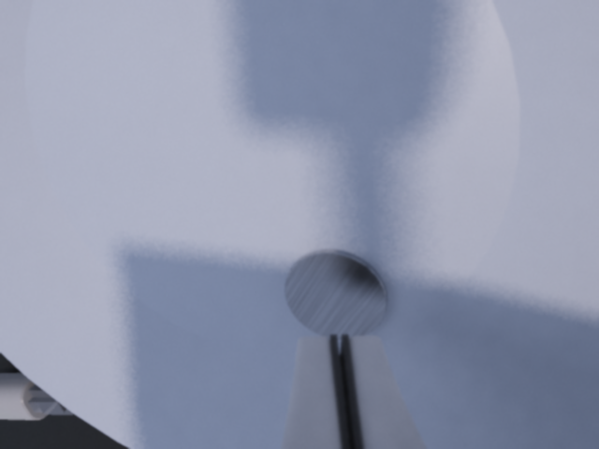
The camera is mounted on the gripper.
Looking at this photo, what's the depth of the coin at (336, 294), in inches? 4.2 inches.
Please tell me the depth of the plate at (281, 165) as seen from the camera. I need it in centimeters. 9.8 centimeters.
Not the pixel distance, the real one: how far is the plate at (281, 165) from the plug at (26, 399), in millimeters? 133 millimeters.
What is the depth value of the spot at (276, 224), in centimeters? 10.5 centimeters.
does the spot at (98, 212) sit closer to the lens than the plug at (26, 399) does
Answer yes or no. Yes.
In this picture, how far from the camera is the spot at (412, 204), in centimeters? 9.3 centimeters.
